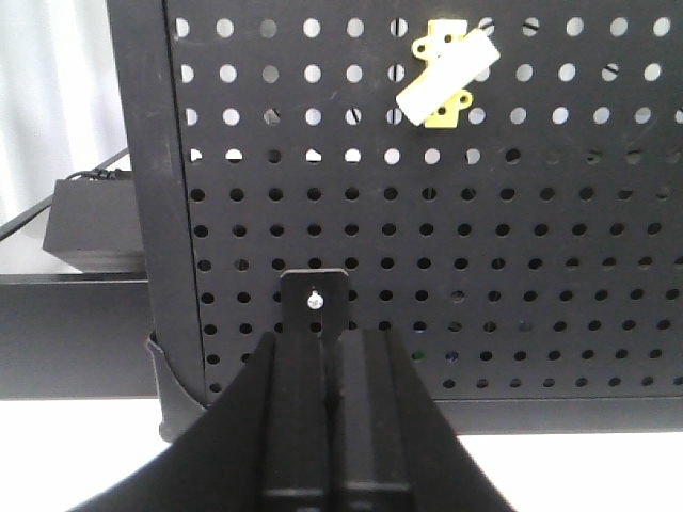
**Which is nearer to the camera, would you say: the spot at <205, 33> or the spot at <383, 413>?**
the spot at <383, 413>

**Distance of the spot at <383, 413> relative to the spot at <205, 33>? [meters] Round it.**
roughly 0.16 metres

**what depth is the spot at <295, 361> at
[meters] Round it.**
roughly 0.10 metres

